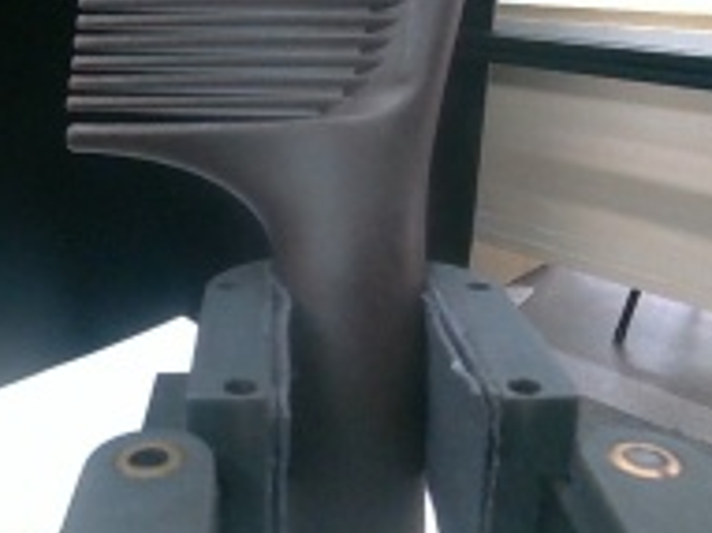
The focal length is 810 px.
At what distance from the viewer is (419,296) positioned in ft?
0.311

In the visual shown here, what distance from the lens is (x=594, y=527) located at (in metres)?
0.066

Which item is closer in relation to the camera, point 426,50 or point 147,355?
point 426,50

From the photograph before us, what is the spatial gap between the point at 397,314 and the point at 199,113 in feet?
0.104

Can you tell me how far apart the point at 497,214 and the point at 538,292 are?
462mm

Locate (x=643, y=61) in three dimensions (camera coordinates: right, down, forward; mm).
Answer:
(350, -253, 1043)

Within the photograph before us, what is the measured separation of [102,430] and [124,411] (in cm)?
2.1

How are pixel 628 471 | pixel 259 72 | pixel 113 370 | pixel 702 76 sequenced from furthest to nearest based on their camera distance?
pixel 702 76, pixel 113 370, pixel 259 72, pixel 628 471

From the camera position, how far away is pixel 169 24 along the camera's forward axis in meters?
0.090

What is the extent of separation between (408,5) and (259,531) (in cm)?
5.6

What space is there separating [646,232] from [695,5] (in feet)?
1.299

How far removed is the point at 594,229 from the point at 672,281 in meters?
0.175

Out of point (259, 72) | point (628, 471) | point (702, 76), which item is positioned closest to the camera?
point (628, 471)

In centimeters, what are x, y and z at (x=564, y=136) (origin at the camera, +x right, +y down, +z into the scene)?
(39.4, -24.9, 160.4)

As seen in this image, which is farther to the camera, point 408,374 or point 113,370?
point 113,370

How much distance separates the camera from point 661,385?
5.750 feet

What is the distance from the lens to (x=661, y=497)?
0.214 ft

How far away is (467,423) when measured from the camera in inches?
3.14

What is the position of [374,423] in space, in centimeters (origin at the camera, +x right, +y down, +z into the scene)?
(0.2, 1.8, 9.5)

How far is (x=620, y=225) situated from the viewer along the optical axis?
157.4 cm

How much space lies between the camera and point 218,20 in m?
0.089

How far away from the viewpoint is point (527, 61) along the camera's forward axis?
3.846ft

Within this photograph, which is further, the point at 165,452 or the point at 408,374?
the point at 408,374
